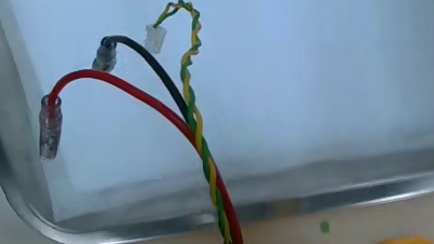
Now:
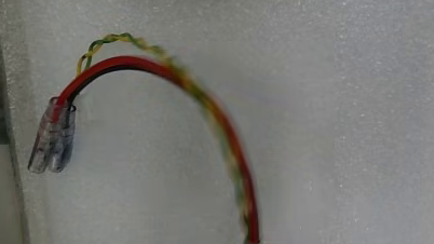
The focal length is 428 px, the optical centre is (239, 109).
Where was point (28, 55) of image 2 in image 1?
out of view
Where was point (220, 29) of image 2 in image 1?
out of view
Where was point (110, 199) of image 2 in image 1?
out of view
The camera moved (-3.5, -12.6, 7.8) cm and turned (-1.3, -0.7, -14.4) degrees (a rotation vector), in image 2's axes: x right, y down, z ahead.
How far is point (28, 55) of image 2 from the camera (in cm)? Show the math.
Same point in image 1: out of view, so can't triangulate
Depth ≈ 12.3 cm
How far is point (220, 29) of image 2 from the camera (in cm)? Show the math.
Same point in image 1: out of view, so can't triangulate
Depth ≈ 11.1 cm
